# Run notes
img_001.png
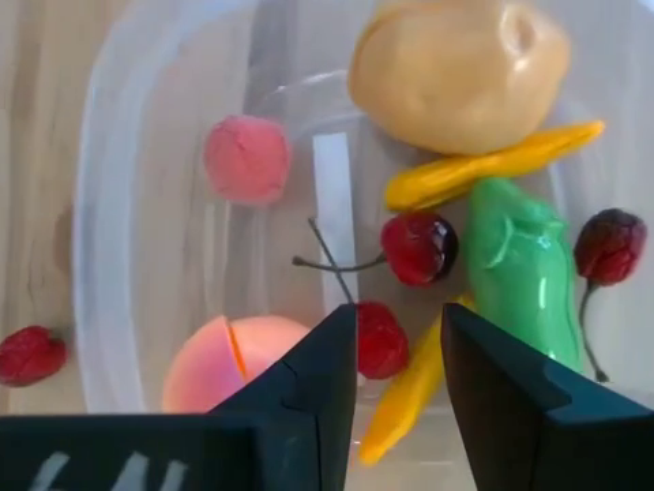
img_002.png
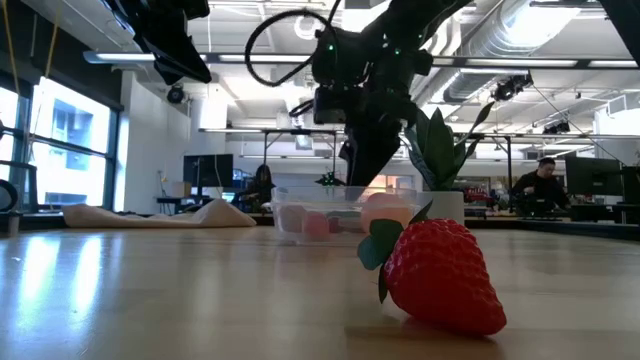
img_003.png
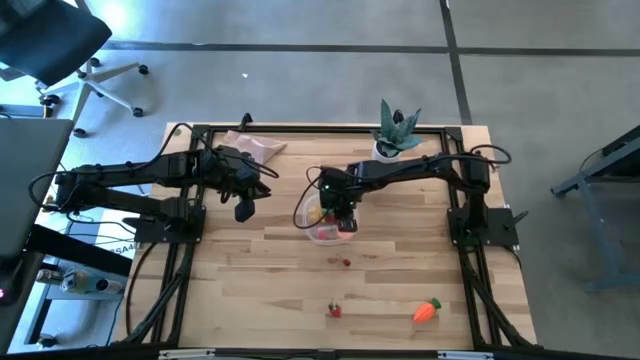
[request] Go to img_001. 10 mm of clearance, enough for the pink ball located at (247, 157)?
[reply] no
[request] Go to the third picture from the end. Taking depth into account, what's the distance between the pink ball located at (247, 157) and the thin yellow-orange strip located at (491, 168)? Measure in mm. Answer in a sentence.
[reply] A straight line from the pink ball located at (247, 157) to the thin yellow-orange strip located at (491, 168) would be 75 mm long.
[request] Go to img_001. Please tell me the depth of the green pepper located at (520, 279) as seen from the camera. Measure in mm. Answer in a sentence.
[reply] Measured from the camera, the green pepper located at (520, 279) is 117 mm away.
